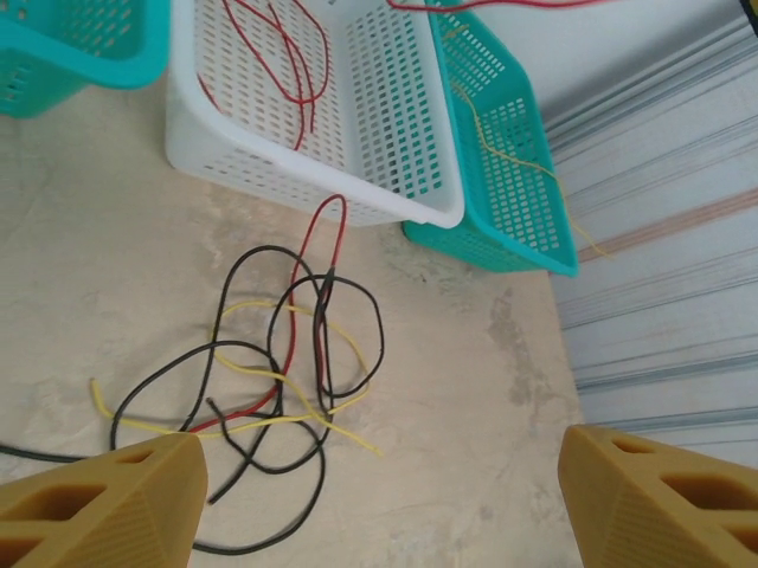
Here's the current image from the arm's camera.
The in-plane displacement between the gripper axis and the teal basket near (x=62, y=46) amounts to 13.5 centimetres to the left and 7.6 centimetres up.
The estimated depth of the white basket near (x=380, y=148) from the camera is 47.1 centimetres.
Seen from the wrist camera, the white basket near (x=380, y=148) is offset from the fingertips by 0.3 centimetres to the right.
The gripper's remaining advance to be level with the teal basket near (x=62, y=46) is 14.8 centimetres.
